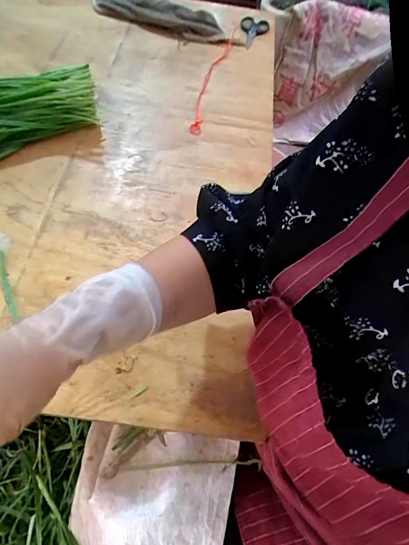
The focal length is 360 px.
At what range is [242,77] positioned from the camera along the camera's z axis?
2.406 feet

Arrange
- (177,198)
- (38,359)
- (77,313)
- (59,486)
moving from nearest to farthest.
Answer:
(38,359) → (77,313) → (177,198) → (59,486)

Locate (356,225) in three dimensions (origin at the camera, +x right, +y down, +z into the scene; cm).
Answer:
(9.9, -3.1, 23.7)

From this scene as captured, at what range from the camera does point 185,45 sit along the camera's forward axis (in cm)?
78.5

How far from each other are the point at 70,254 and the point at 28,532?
44.4cm

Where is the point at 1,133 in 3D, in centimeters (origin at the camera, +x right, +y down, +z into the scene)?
(-29.7, -20.4, 53.0)

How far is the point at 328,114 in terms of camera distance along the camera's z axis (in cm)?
148.6

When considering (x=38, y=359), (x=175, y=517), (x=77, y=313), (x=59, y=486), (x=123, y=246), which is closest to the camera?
(x=38, y=359)

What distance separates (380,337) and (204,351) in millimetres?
220

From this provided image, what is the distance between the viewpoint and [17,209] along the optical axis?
498 mm

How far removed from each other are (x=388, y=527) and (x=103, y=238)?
41.3 centimetres

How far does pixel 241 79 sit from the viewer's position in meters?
0.732

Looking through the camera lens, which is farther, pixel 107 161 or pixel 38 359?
pixel 107 161

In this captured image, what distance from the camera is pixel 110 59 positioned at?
72.7cm

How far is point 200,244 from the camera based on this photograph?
30.8 cm

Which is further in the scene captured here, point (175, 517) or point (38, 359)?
point (175, 517)

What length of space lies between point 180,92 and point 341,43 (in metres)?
0.946

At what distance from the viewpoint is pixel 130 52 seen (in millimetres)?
737

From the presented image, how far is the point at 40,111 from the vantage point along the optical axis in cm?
54.6

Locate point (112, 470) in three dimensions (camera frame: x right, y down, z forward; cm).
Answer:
(-10.5, 22.7, 41.6)

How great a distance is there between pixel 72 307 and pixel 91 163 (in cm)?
39.4

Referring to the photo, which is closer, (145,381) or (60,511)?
(145,381)

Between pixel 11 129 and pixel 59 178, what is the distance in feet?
0.343
